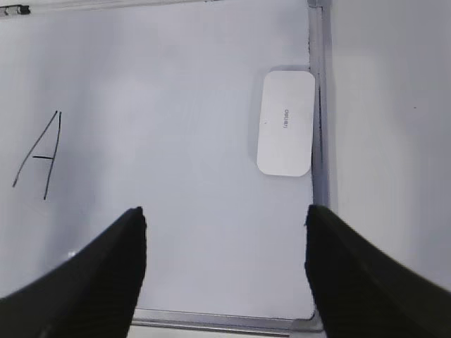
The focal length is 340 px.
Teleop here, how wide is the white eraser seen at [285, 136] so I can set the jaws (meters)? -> Roughly 0.060 m
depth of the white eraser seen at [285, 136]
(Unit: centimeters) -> Roughly 39.8 cm
